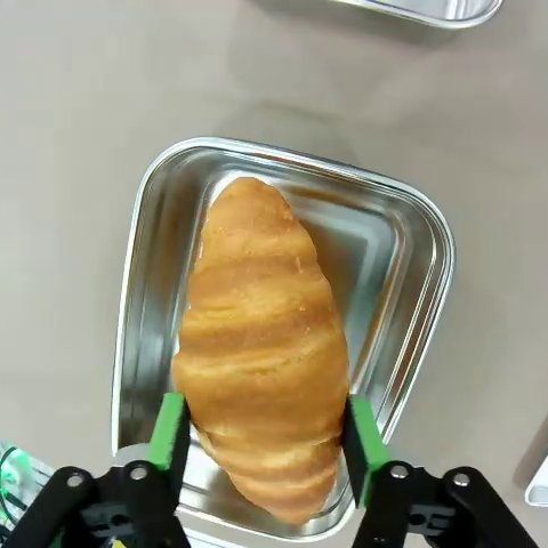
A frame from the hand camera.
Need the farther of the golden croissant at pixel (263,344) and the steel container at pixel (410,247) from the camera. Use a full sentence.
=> In this photo, of the golden croissant at pixel (263,344) and the steel container at pixel (410,247), the more distant one is the steel container.
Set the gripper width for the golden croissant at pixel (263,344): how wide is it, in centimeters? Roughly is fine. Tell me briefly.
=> The golden croissant at pixel (263,344) measures 5 cm across.
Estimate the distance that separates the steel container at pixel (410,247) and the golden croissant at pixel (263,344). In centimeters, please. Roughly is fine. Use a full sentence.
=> A straight line from the steel container at pixel (410,247) to the golden croissant at pixel (263,344) would be 11 cm long.
